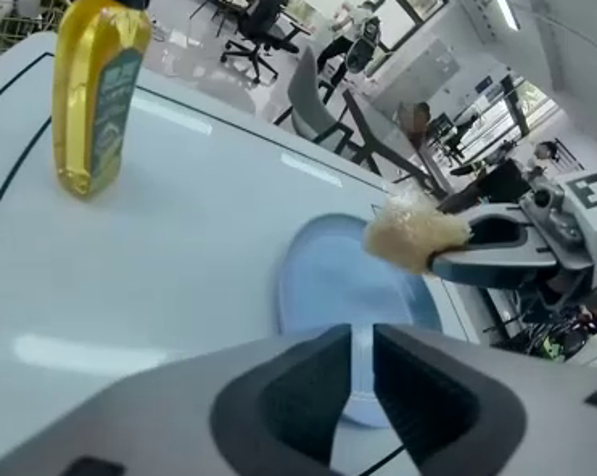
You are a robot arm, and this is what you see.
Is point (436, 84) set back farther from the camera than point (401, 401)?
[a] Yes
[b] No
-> a
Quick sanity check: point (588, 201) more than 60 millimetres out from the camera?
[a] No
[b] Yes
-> b
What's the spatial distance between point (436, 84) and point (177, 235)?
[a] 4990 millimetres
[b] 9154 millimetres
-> a
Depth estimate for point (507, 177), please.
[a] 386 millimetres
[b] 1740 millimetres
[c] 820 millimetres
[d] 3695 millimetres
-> b
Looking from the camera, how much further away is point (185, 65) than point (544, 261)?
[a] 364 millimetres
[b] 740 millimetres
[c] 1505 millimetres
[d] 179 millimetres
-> c
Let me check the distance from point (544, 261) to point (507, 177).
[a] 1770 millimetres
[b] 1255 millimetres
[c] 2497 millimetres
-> c
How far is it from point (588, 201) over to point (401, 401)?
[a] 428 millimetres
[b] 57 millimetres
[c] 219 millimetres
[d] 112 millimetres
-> c
